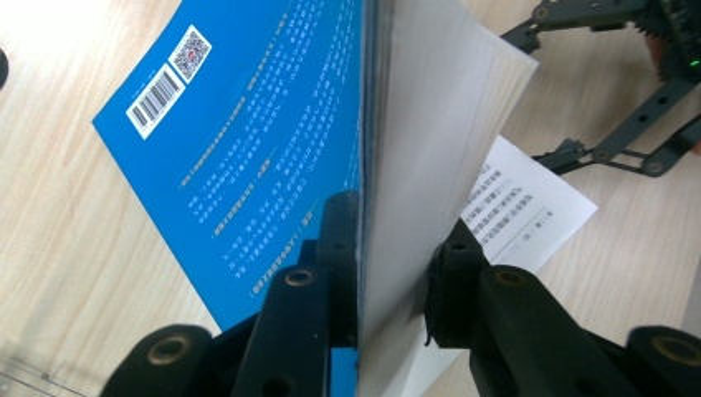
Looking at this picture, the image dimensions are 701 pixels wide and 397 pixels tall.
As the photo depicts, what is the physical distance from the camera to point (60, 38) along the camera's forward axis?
0.839 feet

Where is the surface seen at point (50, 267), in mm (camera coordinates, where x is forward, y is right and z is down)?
(238, -200, 46)

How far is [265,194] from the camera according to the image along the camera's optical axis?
229 millimetres

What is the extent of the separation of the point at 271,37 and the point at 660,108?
22.0 centimetres

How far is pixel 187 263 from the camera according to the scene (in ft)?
0.770

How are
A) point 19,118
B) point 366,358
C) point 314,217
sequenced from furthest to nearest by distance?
point 19,118, point 314,217, point 366,358

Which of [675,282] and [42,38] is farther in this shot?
[42,38]

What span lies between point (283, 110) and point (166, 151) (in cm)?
8.7

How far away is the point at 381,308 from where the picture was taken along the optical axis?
0.260ft

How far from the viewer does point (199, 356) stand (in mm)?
54

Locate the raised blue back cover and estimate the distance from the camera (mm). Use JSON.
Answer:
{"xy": [248, 141], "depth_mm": 234}

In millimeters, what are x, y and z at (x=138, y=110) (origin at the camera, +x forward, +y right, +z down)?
(248, -147, -61)

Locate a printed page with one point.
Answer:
(524, 205)

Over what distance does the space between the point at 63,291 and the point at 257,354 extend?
257mm

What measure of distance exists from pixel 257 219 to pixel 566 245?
20.5 cm

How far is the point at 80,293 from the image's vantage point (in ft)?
0.773

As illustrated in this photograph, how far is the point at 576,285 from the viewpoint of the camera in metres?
0.235

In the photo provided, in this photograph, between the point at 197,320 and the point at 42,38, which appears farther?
the point at 42,38

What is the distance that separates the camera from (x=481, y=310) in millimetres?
72
